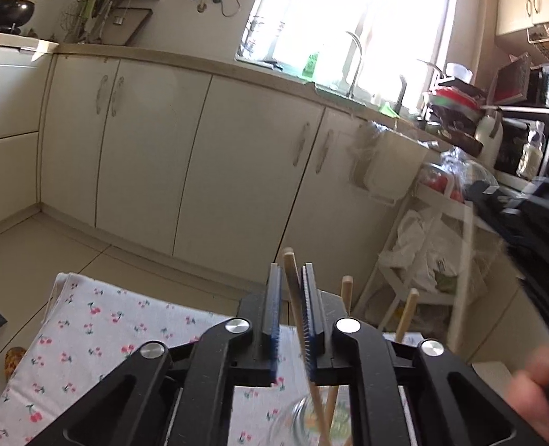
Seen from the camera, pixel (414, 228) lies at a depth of 73.8 centimetres.
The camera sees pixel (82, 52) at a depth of 70.1 centimetres.
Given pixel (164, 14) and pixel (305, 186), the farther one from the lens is pixel (164, 14).
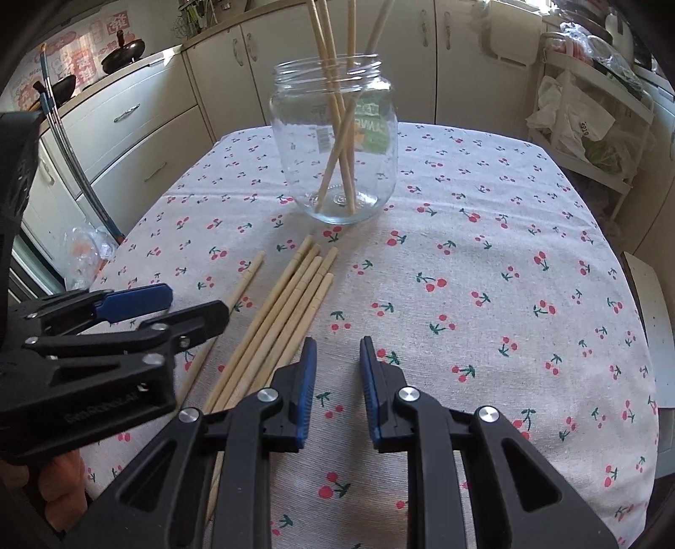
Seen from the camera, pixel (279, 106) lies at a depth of 12.3 centimetres.
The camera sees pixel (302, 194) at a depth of 17.9 centimetres.
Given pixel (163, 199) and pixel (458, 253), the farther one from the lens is pixel (163, 199).
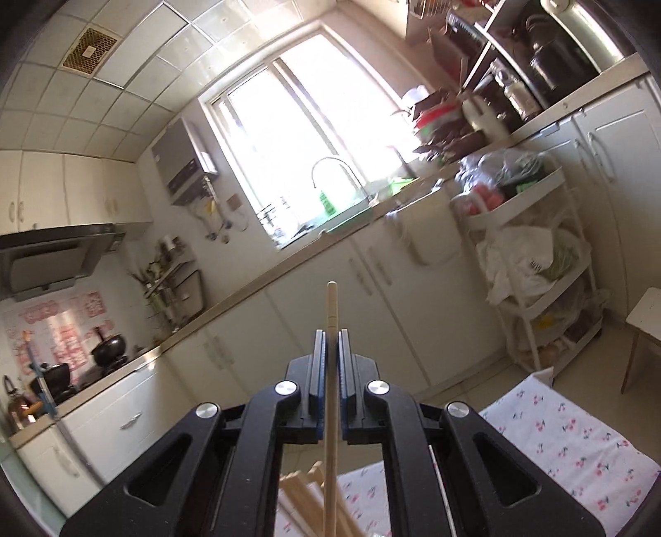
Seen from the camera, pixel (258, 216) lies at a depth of 144.4 centimetres.
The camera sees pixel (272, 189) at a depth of 148.7 centimetres.
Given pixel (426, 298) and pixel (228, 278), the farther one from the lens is pixel (228, 278).
